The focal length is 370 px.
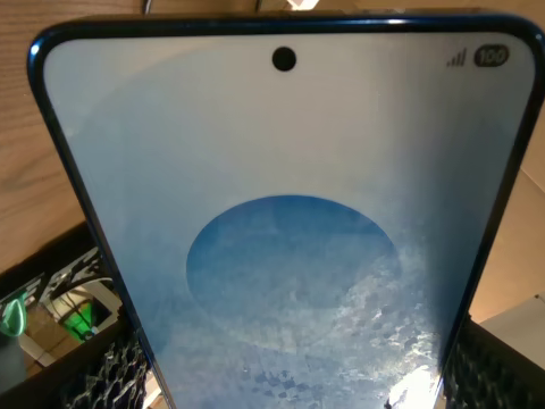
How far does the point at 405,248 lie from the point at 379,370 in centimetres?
3.9

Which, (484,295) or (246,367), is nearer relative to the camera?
(246,367)

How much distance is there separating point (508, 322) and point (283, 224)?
3.872m

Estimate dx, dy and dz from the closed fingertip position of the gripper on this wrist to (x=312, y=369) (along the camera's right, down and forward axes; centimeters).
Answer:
(0.5, 0.9, 0.1)

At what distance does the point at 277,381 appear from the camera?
3.88 inches

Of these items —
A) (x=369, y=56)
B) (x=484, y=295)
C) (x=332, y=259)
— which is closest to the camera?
(x=369, y=56)

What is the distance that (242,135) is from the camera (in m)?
0.065

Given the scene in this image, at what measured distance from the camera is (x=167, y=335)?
9.1cm

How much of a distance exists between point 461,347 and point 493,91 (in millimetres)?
56

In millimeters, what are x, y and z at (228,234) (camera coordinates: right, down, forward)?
(-9, 6, 76)

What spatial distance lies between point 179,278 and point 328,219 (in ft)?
0.116

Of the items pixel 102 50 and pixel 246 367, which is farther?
pixel 246 367

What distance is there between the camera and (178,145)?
0.067m

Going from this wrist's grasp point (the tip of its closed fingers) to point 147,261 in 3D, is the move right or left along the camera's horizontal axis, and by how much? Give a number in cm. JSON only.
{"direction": "left", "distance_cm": 3.2}

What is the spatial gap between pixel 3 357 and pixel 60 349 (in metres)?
0.049

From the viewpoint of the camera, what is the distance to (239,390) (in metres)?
0.099

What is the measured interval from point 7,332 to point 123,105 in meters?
0.419

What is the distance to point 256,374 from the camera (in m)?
0.097

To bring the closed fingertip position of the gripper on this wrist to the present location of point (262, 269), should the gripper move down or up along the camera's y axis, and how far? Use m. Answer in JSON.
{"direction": "up", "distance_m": 0.020}

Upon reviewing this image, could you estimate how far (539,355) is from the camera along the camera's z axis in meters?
2.964

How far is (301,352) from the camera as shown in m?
0.092

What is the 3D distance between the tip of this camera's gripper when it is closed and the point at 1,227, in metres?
0.306

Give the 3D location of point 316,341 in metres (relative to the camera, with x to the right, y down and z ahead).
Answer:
(0.011, 0.034, 0.090)

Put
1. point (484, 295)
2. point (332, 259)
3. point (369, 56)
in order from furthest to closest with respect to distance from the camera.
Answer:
1. point (484, 295)
2. point (332, 259)
3. point (369, 56)

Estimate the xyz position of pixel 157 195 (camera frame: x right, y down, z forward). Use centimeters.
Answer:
(-2.2, -0.2, 7.2)

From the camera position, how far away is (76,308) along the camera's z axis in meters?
0.423

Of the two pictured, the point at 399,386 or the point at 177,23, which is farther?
the point at 399,386
